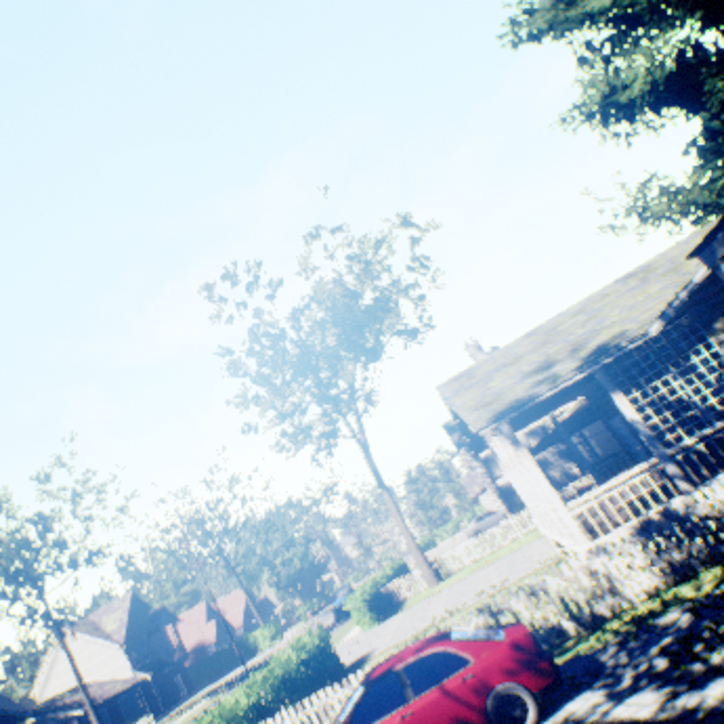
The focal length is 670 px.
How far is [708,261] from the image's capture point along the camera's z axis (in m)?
8.96

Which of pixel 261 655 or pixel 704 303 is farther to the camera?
pixel 261 655

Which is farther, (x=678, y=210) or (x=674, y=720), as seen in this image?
(x=678, y=210)

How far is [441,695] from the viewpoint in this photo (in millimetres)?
10670

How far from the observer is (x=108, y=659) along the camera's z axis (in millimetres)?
59449

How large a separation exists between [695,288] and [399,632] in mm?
18327

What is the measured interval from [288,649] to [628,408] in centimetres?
1383

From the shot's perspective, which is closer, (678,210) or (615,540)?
(615,540)

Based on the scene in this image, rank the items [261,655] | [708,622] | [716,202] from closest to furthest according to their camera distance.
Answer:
[708,622], [716,202], [261,655]

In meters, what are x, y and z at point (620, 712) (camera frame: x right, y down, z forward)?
(3.26, 4.61, 9.66)

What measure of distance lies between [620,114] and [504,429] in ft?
141

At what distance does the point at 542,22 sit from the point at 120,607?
62.4 m

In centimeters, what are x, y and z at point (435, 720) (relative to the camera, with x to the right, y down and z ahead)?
(99, 540, 1055)

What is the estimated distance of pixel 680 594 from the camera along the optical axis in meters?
13.6

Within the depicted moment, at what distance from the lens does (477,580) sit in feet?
106

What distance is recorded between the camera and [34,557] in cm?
4279

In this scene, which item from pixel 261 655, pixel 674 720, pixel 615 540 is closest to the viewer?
pixel 674 720

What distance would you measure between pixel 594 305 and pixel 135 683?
53191 mm

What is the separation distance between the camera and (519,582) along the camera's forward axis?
25114 millimetres

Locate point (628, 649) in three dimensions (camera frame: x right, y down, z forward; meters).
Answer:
(4.19, 4.70, 12.01)

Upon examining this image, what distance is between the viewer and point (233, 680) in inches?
1963

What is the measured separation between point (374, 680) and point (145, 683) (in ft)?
192

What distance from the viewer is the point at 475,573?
35.2 metres
